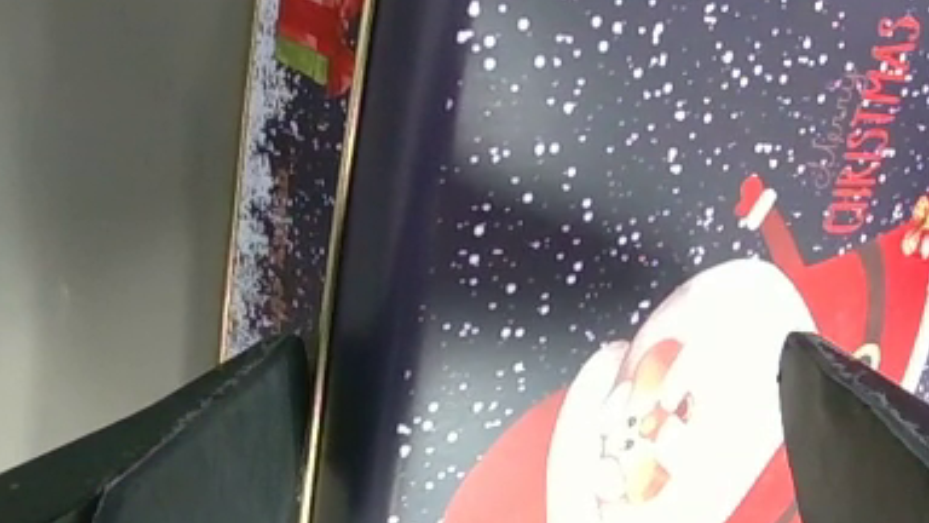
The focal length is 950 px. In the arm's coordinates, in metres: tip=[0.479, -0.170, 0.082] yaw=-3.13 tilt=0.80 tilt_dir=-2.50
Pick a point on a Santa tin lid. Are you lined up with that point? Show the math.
Santa tin lid: at (697, 78)
Spot straight below the gripper: (531, 352)
Offset right in the picture ≈ 0.031 m
Offset up in the picture ≈ 0.040 m
Picture right, in the arm's axes = (cos(yaw), sin(yaw)) = (cos(-3.13), sin(-3.13)) = (-1.000, -0.012)
Picture up, in the arm's axes = (-sin(yaw), cos(yaw)) = (0.012, -1.000)
Move = offset right × picture right + offset up × picture up = 0.031 × (-1.000, -0.012) + 0.040 × (0.012, -1.000) = (-0.031, -0.040) m
Goal = tip + move = (0.479, -0.170) + (-0.031, -0.040) = (0.448, -0.210) m
Length of the move = √((-0.031)² + (-0.040)²) = 0.051 m
Lined up (within 0.02 m)? 0.051 ≥ 0.02, so no
